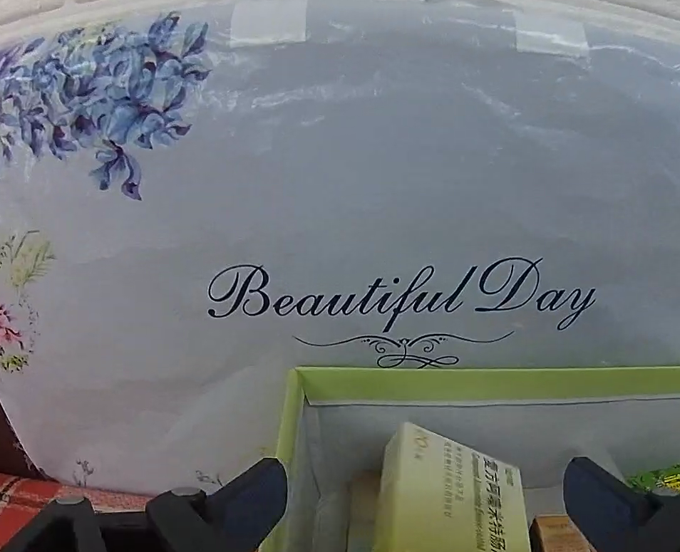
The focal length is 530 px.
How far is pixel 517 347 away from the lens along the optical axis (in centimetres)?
23.5

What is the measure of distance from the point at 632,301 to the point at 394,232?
11.7 cm

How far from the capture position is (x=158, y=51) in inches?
7.48

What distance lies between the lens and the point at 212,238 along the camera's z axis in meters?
0.22

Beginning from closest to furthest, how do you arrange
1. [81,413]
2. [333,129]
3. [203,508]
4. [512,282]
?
[203,508]
[333,129]
[512,282]
[81,413]

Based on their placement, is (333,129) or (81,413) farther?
(81,413)

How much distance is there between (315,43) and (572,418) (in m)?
0.21

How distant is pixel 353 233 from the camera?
0.22m

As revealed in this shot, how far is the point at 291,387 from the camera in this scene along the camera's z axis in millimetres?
237

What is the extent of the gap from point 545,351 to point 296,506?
0.13m

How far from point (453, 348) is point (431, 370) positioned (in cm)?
1.4

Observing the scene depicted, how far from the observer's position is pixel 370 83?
0.627ft

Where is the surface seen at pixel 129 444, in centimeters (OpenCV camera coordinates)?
(-12.5, 9.2, 27.9)

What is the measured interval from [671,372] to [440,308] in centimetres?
12.8

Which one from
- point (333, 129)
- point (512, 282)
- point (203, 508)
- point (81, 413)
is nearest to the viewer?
point (203, 508)

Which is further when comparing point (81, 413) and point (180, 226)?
point (81, 413)

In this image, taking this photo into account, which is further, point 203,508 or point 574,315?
point 574,315

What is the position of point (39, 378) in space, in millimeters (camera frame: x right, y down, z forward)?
(-171, 51, 259)

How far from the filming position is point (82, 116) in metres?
0.20

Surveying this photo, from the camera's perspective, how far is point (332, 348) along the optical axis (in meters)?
0.24

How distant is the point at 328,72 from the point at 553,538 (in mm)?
225

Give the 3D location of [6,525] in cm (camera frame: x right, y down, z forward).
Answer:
(-21.8, 14.4, 25.8)

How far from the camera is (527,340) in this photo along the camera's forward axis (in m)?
0.23
